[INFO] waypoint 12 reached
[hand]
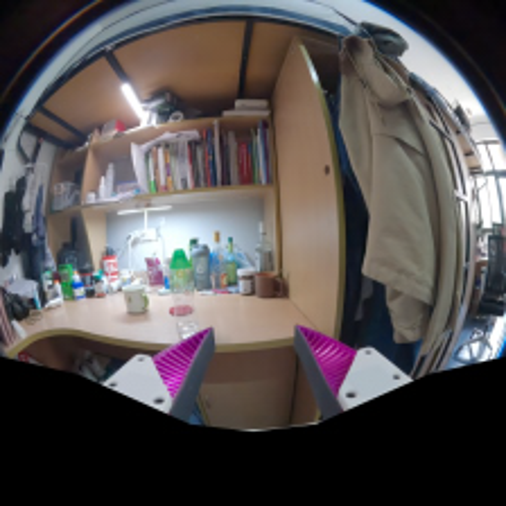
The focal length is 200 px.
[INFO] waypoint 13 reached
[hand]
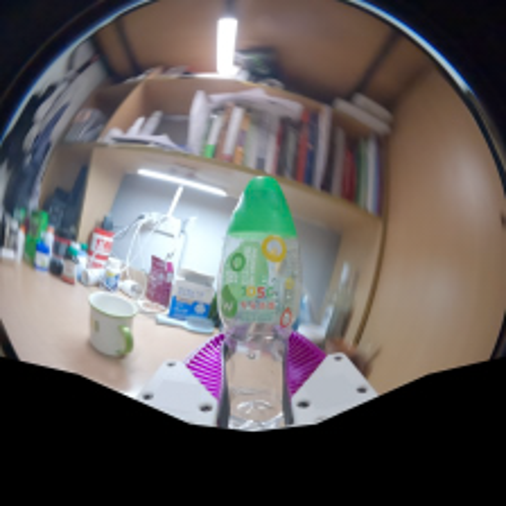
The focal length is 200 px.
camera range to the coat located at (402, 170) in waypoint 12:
23 cm
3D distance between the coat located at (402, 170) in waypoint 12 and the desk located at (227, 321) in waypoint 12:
58 cm
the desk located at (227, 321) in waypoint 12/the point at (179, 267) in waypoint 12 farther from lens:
The desk located at (227, 321) in waypoint 12
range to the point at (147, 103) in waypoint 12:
64 cm
